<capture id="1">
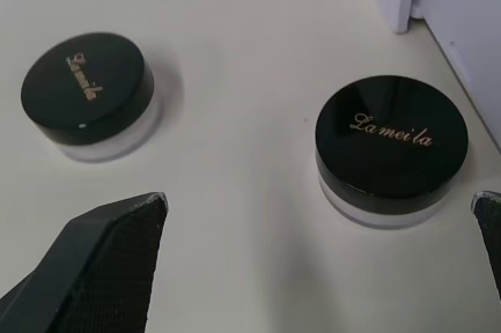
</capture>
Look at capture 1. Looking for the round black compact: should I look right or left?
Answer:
Right
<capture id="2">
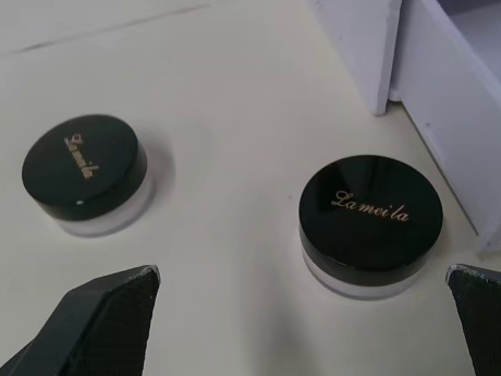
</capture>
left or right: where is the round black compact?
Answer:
Right
